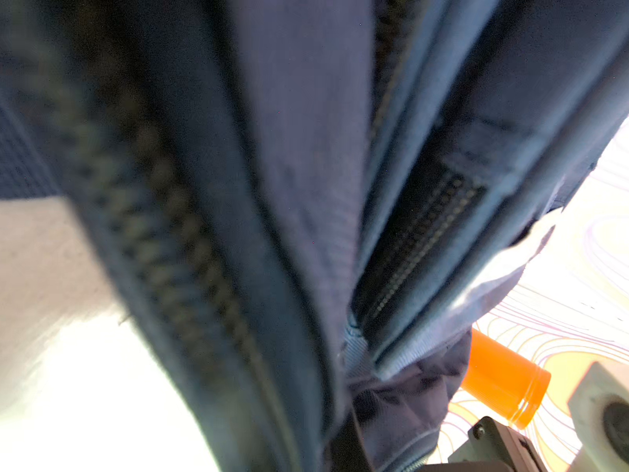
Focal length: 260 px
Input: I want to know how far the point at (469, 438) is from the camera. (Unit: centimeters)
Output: 17.1 centimeters
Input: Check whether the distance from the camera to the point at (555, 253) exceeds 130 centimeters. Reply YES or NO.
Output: NO
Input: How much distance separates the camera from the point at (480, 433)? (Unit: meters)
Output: 0.167 meters
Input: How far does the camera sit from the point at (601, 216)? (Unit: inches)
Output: 20.4 inches
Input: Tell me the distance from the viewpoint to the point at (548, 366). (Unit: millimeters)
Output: 666 millimeters
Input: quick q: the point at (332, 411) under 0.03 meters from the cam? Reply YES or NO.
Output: NO
